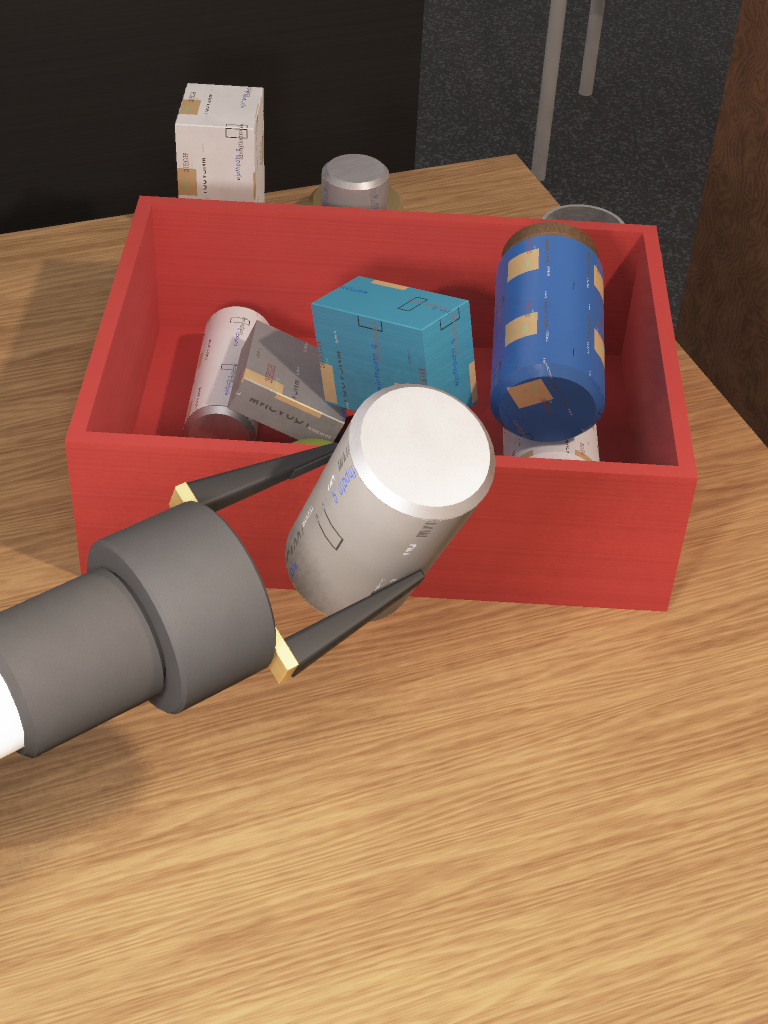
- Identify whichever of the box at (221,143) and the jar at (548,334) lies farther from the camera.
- That would be the box.
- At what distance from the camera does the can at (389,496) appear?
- About 25.7 in from the camera.
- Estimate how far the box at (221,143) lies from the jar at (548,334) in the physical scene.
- Straight line: 15.7 in.
